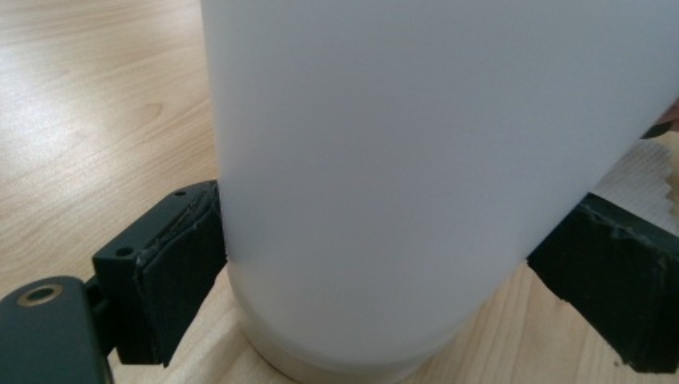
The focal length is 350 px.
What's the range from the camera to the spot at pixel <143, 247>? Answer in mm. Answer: 65 millimeters
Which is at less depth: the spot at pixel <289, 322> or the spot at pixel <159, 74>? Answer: the spot at pixel <289, 322>
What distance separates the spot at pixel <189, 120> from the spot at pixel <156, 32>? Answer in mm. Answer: 116 millimeters
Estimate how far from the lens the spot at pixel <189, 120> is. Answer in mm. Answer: 192 millimeters
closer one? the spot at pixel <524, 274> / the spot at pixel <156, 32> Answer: the spot at pixel <524, 274>
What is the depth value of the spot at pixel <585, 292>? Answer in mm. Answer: 73 millimeters
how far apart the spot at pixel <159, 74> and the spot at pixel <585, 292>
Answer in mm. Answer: 242 millimeters
